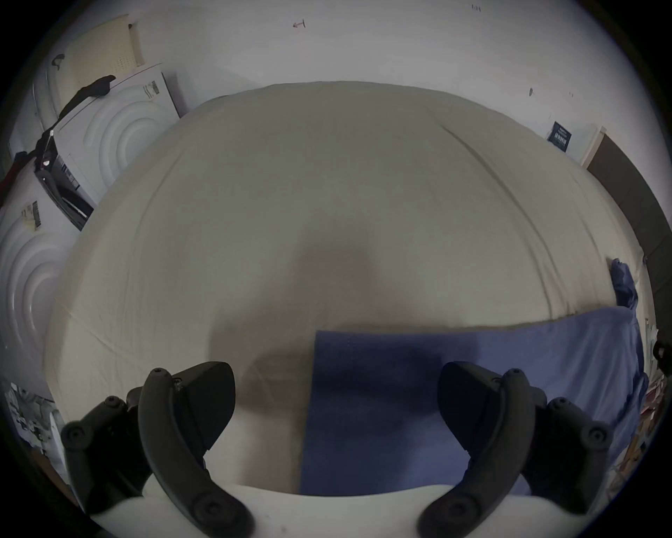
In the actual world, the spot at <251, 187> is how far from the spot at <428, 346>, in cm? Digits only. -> 18.7
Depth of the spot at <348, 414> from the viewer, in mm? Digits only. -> 82
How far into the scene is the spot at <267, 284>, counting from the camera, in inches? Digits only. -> 4.6
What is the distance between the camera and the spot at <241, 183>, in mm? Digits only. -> 168
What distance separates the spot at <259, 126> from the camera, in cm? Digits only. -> 24.0
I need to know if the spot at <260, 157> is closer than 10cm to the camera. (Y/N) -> N
